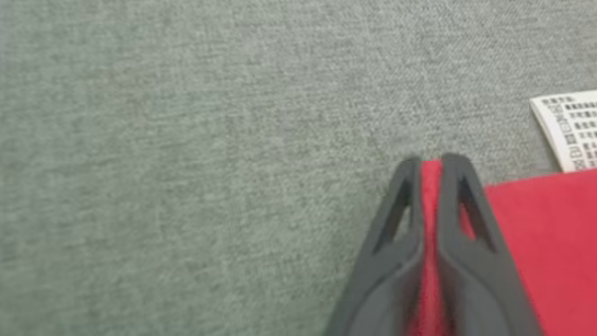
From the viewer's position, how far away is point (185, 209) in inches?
4.26

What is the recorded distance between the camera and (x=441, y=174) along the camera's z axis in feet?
0.325

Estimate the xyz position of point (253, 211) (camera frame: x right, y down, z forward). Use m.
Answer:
(-0.008, 0.008, 0.109)

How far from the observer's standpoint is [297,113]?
119 millimetres

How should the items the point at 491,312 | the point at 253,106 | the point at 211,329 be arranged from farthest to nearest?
the point at 253,106 → the point at 211,329 → the point at 491,312

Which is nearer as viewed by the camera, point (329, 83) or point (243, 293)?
point (243, 293)

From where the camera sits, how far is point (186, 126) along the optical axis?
0.382ft

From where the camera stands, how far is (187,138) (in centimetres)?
11.5

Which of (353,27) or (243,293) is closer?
(243,293)

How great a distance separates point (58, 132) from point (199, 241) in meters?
0.035

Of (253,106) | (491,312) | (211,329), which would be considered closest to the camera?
(491,312)

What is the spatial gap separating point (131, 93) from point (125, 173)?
0.72 inches

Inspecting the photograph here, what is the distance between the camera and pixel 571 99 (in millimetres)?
126

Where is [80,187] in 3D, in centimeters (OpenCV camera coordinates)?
(-3.9, 0.4, 10.9)

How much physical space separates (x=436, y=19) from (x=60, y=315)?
0.341 feet

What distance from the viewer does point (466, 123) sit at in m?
0.121

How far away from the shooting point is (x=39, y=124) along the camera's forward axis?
115mm

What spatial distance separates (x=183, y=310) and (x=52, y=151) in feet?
0.132

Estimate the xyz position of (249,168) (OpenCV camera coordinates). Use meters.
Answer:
(-0.009, 0.000, 0.113)

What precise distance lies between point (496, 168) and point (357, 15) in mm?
52

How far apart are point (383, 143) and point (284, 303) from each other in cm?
4.0

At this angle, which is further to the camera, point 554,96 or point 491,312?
point 554,96

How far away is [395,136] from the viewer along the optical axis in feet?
0.387
